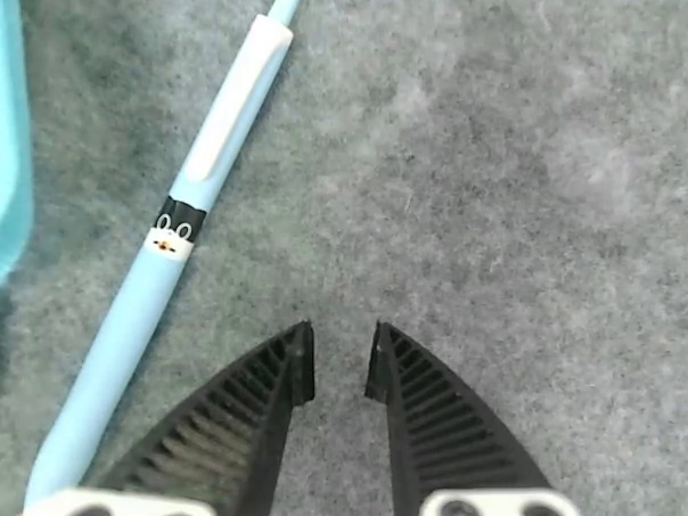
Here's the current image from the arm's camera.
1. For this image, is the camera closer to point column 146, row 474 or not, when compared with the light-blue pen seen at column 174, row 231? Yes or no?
yes
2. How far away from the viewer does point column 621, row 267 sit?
approx. 14.8 cm
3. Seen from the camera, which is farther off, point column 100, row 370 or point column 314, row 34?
point column 314, row 34
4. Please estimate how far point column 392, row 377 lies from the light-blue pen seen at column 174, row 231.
approx. 6.2 cm
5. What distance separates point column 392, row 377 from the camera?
approx. 10.8 cm
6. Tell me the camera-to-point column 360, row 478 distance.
approx. 13.4 cm
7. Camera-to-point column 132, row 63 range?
approx. 13.4 cm
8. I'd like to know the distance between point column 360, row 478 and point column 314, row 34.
approx. 11.9 cm
